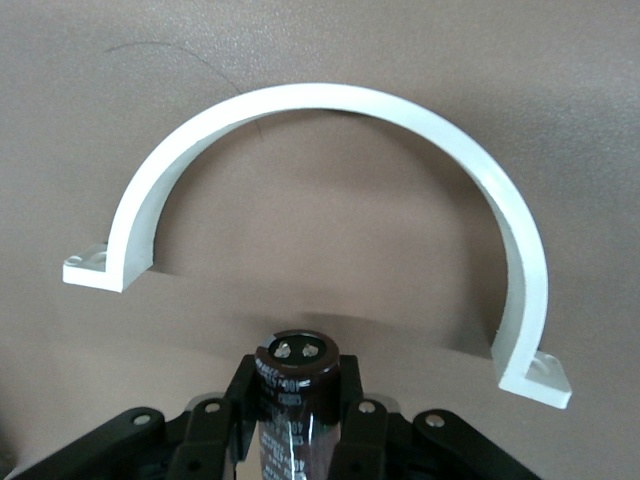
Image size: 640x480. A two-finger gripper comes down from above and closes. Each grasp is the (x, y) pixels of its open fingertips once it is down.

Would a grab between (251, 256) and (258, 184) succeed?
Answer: No

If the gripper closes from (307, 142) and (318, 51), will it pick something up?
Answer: Yes

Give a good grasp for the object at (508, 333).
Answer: [[352, 146], [374, 53]]

